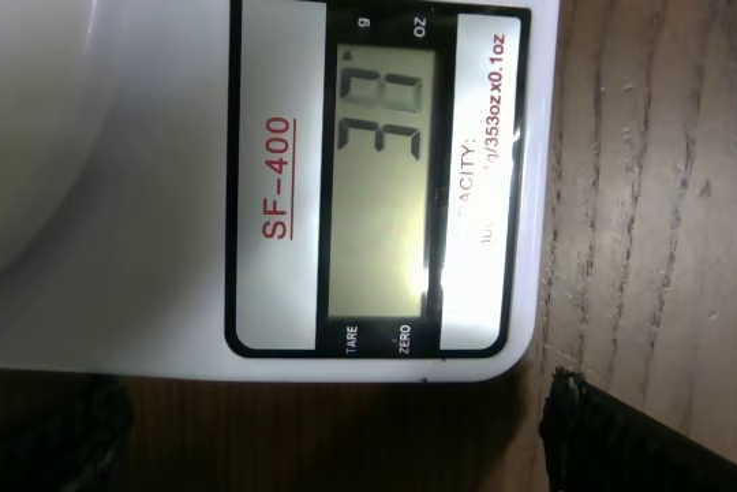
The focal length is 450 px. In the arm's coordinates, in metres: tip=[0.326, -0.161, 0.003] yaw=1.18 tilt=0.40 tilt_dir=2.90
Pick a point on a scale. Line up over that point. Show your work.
Scale: at (146, 178)
Going straight down, the gripper lands at: (338, 384)
Gap right in the image: about -0.036 m
Gap up in the image: about 0.047 m
Image right, in the arm's axes = (cos(yaw), sin(yaw)) = (cos(1.18), sin(1.18)) = (0.381, 0.925)
Image up, in the arm's axes = (-sin(yaw), cos(yaw)) = (-0.925, 0.381)
Move = gap right * image right + gap up * image up = -0.036 * (0.381, 0.925) + 0.047 * (-0.925, 0.381) = (-0.057, -0.015) m
Goal = tip + move = (0.326, -0.161) + (-0.057, -0.015) = (0.269, -0.176) m
Length of the move = sqrt((-0.057)^2 + (-0.015)^2) = 0.059 m
Already lined up (within 0.02 m)? 0.059 >= 0.02, so no
